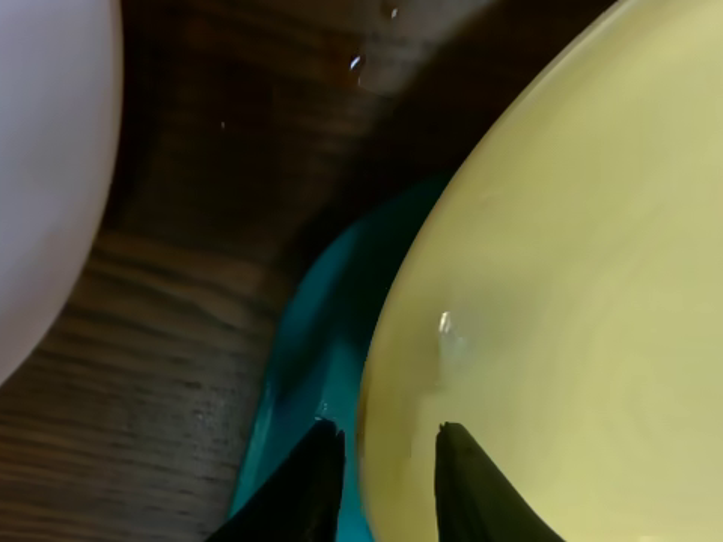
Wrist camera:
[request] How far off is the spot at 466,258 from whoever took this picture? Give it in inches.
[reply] 3.7 inches.
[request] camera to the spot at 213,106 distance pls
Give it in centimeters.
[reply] 10.3 centimeters.
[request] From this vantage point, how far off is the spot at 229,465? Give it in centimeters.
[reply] 13.0 centimeters.
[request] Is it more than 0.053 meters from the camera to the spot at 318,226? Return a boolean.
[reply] True
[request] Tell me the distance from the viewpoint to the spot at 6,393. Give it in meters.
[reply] 0.120 meters.
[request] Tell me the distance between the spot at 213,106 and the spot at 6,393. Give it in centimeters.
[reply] 8.5 centimeters.
